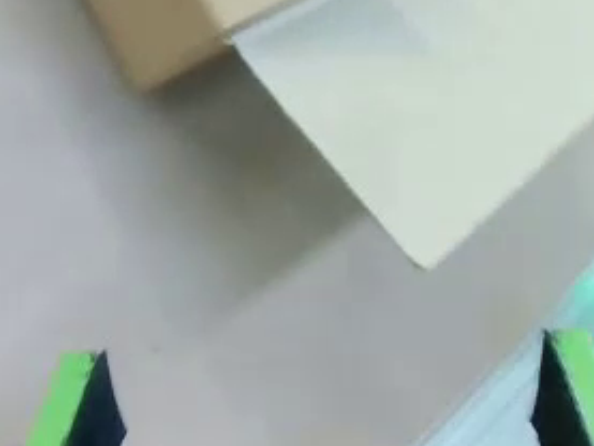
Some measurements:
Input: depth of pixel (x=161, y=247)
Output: 16.0in
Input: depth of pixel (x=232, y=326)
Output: 16.8in
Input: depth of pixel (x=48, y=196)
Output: 14.8in
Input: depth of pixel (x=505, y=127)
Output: 14.3in
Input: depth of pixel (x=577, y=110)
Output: 15.2in
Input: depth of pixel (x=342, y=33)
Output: 13.8in
